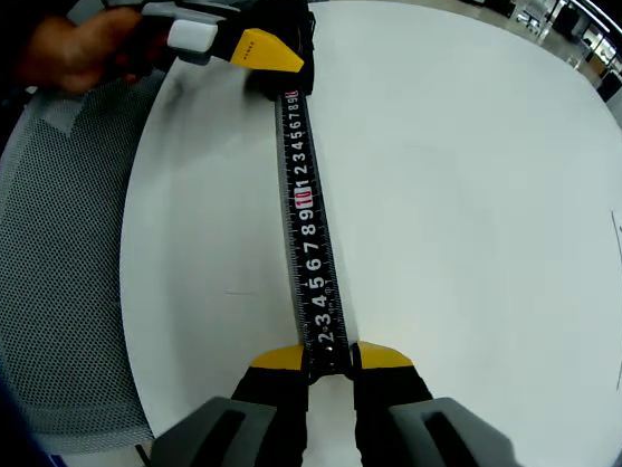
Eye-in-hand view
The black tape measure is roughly 0.022 metres across.
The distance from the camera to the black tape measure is 0.121 metres.
